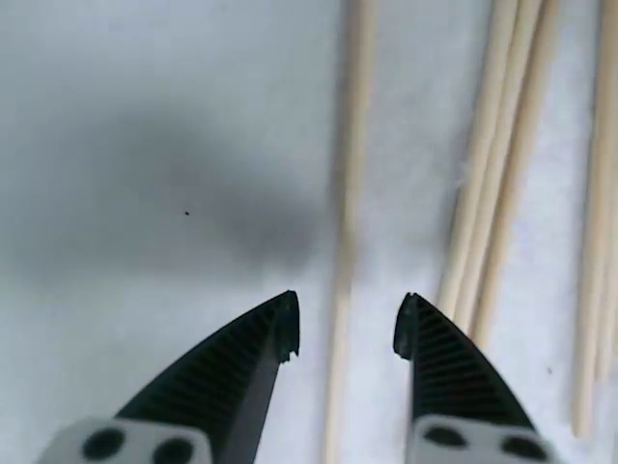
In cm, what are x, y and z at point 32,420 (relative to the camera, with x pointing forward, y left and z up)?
(15.3, 10.1, -6.6)

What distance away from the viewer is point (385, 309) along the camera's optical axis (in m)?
0.16

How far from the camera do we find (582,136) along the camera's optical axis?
154 mm

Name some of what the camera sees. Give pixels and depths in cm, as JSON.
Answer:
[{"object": "single chopstick", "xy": [350, 193], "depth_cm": 14.9}]

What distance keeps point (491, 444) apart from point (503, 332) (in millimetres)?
107

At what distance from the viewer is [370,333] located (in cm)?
16.4

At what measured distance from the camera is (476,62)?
0.470 ft

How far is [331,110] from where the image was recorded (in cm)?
14.1

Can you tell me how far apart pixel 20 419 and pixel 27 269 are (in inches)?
2.21

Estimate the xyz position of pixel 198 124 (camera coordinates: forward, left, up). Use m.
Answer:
(0.137, 0.037, 0.034)

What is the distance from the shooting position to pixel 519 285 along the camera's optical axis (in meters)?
0.17

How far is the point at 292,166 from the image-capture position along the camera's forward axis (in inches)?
5.68

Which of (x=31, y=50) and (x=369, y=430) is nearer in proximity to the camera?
(x=31, y=50)

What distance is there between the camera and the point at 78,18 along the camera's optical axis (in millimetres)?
125

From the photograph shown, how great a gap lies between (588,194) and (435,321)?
90mm
